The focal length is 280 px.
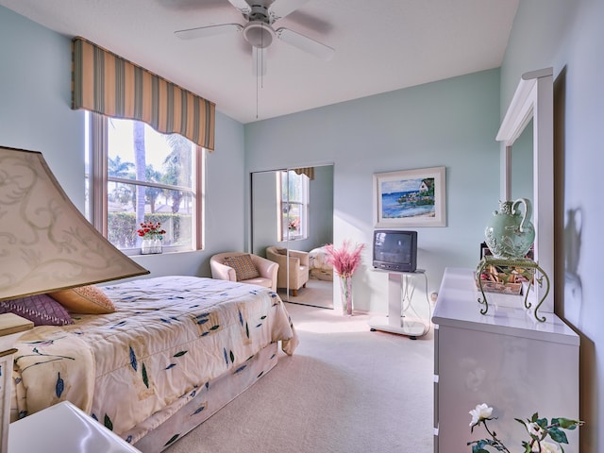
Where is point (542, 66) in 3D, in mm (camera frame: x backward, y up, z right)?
(-1469, 831, 1247)

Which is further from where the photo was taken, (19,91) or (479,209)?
(479,209)

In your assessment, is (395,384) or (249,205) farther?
(249,205)

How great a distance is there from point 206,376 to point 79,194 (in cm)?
210

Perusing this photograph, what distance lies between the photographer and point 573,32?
3.47 ft

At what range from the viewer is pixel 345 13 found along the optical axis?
7.20 ft

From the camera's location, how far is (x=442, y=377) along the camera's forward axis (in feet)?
3.46

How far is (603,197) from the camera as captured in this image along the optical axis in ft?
2.69

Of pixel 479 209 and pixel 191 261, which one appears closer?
pixel 479 209

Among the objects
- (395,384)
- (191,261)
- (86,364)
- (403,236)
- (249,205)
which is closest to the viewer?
(86,364)

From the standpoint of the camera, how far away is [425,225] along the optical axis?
3.31m

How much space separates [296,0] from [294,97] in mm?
2011

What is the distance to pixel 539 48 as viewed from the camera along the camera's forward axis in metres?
1.53

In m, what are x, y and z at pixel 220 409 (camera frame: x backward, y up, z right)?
(-1.78, -1.15, -0.51)

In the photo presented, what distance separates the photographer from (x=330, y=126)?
3.94 meters

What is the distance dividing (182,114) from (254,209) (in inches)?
69.4

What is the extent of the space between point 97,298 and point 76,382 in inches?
25.1

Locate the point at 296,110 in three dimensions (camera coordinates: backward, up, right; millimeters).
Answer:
(-4152, 1698, -76)

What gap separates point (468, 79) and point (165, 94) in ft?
11.2

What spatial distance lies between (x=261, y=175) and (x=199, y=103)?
1.37 meters

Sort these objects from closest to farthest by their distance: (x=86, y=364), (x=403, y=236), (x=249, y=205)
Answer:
(x=86, y=364)
(x=403, y=236)
(x=249, y=205)

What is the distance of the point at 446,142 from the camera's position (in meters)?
3.23

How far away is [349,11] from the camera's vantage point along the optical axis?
85.6 inches
